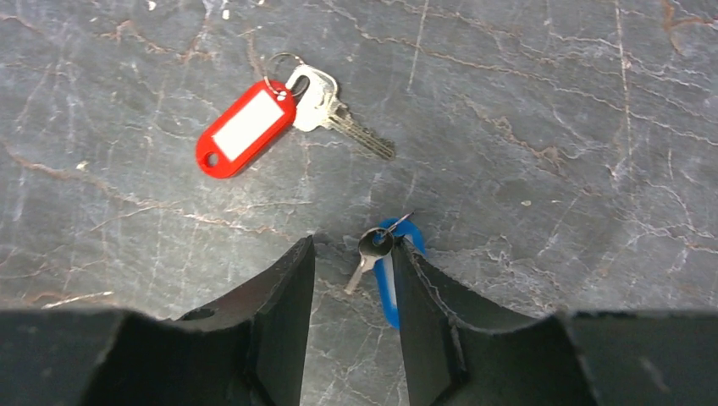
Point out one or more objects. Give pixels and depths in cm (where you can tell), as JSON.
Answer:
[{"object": "blue tag", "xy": [388, 292]}, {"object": "red-and-white tag", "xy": [245, 127], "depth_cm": 14.8}]

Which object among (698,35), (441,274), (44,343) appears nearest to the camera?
(44,343)

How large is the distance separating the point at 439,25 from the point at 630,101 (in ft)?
0.276

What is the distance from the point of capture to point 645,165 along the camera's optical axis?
0.491 ft

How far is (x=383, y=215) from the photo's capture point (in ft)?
0.504

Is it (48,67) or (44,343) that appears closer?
(44,343)

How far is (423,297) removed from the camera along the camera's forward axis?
86 mm

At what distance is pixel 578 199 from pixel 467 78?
68mm

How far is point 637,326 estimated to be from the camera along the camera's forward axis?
0.108ft

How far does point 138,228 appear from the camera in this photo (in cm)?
15.7

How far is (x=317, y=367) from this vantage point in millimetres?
158

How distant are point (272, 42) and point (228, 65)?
0.068 feet

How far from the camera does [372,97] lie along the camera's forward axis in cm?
15.1

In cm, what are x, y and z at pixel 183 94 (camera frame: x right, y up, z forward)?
(-7.3, 4.6, 15.3)

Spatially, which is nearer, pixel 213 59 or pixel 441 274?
pixel 441 274

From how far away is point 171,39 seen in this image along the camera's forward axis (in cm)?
15.1

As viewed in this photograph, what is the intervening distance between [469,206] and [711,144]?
0.101 m

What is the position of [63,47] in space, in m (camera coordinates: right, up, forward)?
(-0.123, 0.066, 0.153)
